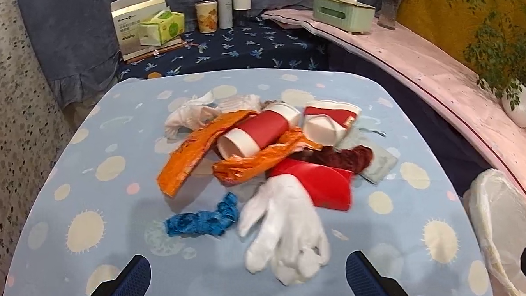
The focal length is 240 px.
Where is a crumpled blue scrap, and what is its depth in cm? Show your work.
Position in the image: (203, 220)
Endpoints: (170, 237), (238, 208)
Apparent size = sqrt((238 - 170)^2 + (237 - 208)^2) = 74 px
True size: about 8.0 cm
Depth = focal length * true size / apparent size = 240 * 8.0 / 74 = 25.9 cm
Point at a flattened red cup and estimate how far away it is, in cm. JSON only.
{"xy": [320, 181], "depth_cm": 24.8}
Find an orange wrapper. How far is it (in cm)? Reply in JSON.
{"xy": [187, 161], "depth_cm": 24.3}
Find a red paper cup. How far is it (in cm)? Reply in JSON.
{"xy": [261, 132], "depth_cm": 26.4}
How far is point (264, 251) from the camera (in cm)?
22.6
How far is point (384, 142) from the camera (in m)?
0.33
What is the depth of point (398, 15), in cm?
84.7
